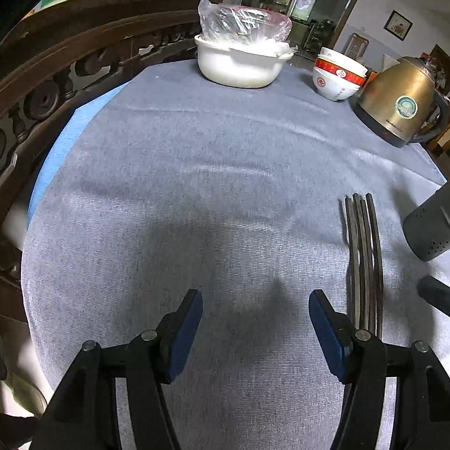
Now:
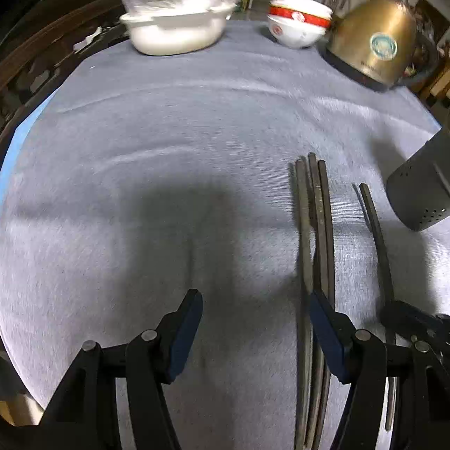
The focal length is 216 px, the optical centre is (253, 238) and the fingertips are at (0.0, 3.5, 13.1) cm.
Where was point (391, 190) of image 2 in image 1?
[407, 228]
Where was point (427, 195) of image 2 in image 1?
[434, 230]
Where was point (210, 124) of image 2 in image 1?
[279, 158]
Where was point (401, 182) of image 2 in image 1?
[415, 221]
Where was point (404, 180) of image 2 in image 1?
[418, 220]
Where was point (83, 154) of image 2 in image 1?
[163, 154]
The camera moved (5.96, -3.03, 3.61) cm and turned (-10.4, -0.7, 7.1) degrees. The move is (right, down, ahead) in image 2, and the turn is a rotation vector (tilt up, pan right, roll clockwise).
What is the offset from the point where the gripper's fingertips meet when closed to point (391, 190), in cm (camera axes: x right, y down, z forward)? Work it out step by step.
In image 1: (407, 228)
Lens distortion: large, but it mostly cancels out here
With the camera's turn undone = (407, 228) rotated by (10.4, 0.7, -7.1) degrees = (411, 168)
Disparity in y = 168 − 190 = -22 px
Pixels from centre = 168 − 238 = -70 px
Depth = (focal length × move down − pixels from centre × move ahead) / disparity = (216 × (-3.03) − (-70) × 3.61) / (-22) = (-654.48 − (-252.7)) / (-22) = -401.78 / (-22) = 18.3 cm
Right of the camera ≈ 14.2 cm
Down from the camera ≈ -4.9 cm
Offset = (right, down, depth) − fingertips = (14.2, -4.9, 18.3) − (0.0, 3.5, 13.1) = (14.2, -8.4, 5.2) cm
Between the fingers? no
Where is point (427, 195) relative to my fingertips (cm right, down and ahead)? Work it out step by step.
In image 1: (434, 230)
Lens distortion: large, but it mostly cancels out here
With the camera's turn undone = (434, 230) rotated by (10.4, 0.7, -7.1) degrees = (440, 166)
Disparity in y = 166 − 195 = -29 px
Pixels from centre = 166 − 238 = -72 px
Depth = (focal length × move down − pixels from centre × move ahead) / disparity = (216 × (-3.03) − (-72) × 3.61) / (-29) = (-654.48 − (-259.92)) / (-29) = -394.56 / (-29) = 13.6 cm
Right of the camera ≈ 14.8 cm
Down from the camera ≈ -3.7 cm
Offset = (right, down, depth) − fingertips = (14.8, -3.7, 13.6) − (0.0, 3.5, 13.1) = (14.8, -7.2, 0.5) cm
Between the fingers? no
